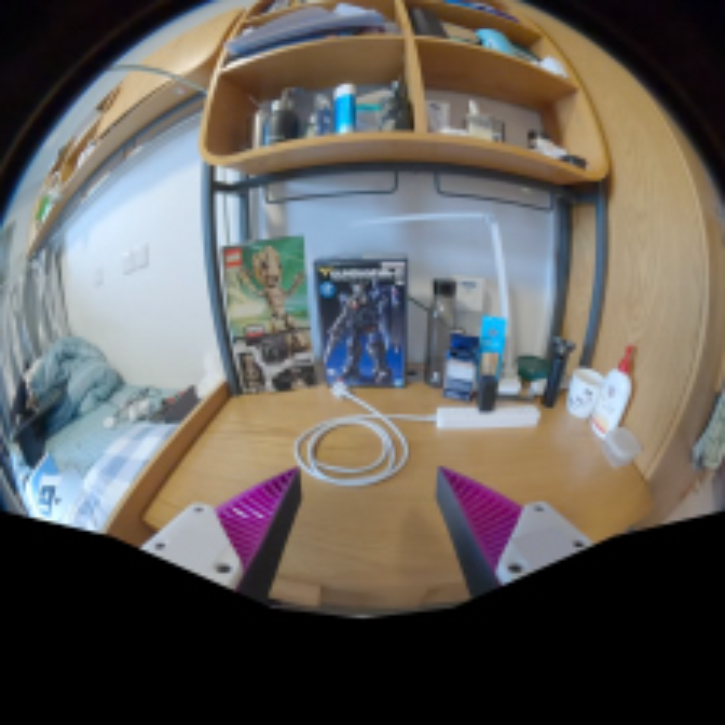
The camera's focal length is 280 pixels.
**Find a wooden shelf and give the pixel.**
(396,150)

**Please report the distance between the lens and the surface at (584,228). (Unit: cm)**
48.7

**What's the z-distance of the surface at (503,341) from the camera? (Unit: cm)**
56.3

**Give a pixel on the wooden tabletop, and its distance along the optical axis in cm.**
(487,454), 44.6 centimeters

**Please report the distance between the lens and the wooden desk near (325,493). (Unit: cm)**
39.4

